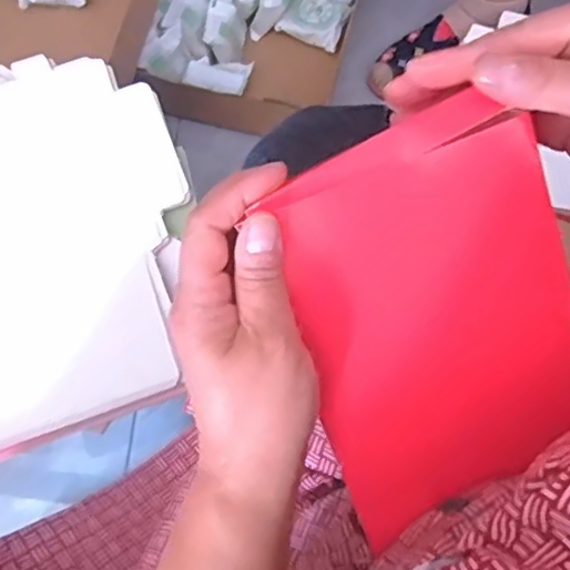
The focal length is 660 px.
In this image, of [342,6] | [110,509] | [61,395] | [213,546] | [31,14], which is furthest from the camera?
[342,6]

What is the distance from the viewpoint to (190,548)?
0.257 metres

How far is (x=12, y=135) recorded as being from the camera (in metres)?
0.620

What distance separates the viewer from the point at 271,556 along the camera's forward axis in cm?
26.8

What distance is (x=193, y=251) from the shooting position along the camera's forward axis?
27.0 centimetres

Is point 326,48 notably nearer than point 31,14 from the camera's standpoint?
No

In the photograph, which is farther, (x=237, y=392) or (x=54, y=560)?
(x=54, y=560)

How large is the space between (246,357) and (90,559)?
0.270m

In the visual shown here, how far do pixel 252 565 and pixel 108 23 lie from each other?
0.684m

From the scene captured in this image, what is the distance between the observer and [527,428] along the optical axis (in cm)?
34.2

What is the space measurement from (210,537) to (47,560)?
0.746ft

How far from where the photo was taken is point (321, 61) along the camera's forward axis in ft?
3.019

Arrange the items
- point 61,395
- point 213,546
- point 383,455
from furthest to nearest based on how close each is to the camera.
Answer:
1. point 61,395
2. point 383,455
3. point 213,546

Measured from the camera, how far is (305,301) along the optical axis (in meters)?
0.291

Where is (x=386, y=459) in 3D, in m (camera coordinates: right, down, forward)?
(0.050, 0.086, 0.334)

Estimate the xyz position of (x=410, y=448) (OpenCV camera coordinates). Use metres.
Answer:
(0.062, 0.081, 0.337)

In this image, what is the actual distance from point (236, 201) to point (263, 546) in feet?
0.456

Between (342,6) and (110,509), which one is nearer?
(110,509)

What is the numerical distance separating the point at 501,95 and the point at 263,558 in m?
0.207

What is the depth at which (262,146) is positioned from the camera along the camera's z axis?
0.366 metres

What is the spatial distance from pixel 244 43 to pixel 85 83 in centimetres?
34.7

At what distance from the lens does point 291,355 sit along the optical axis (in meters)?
0.264

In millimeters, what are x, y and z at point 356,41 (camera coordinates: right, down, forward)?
(106, -364, 984)
